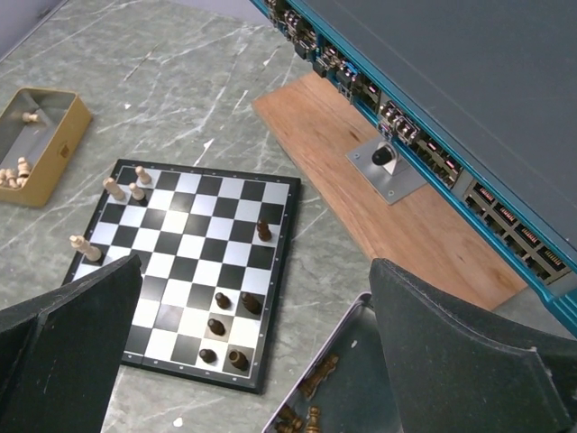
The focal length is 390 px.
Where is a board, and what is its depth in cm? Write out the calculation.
Position in the image: (189, 229)
Opposite edges: (156, 370), (195, 167)
Apparent span = √((195 - 156)² + (370 - 167)²) = 207 px
Physical span ≈ 27.9 cm
Distance = focal length × physical span / apparent span = 390 × 27.9 / 207 = 52.6 cm
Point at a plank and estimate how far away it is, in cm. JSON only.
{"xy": [415, 232], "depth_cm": 49.4}
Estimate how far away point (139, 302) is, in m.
0.49
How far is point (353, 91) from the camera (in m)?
0.25
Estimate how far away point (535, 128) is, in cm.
19.6
